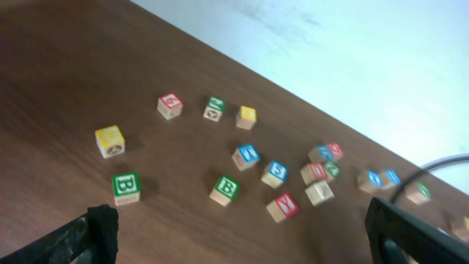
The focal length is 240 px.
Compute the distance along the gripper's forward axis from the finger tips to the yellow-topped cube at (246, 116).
~35.6cm
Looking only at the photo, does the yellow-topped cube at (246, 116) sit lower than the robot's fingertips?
No
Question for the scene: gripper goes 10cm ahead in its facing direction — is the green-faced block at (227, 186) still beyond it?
Yes
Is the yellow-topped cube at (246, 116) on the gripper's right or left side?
Right
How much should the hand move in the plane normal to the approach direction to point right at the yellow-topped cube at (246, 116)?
2.3cm to the right, 10.4cm down
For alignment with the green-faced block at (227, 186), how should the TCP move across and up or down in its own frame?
1.0cm to the left, 15.9cm down
